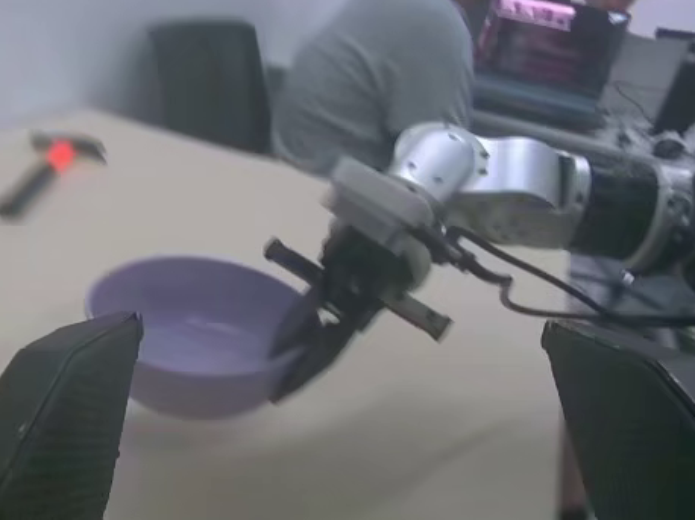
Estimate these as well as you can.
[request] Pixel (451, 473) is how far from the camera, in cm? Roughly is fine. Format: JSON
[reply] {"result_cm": 38}
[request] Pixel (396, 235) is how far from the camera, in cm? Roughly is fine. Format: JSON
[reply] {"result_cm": 31}
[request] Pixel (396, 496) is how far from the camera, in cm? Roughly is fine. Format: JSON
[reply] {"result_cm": 36}
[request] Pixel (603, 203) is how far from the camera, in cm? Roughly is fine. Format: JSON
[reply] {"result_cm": 37}
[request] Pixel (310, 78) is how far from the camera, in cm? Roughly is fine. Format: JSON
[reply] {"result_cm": 99}
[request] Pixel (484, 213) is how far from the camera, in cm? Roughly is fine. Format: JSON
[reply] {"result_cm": 38}
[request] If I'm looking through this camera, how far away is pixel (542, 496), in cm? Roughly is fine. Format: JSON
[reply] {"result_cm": 38}
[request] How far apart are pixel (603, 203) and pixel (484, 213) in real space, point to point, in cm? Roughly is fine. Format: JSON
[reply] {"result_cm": 7}
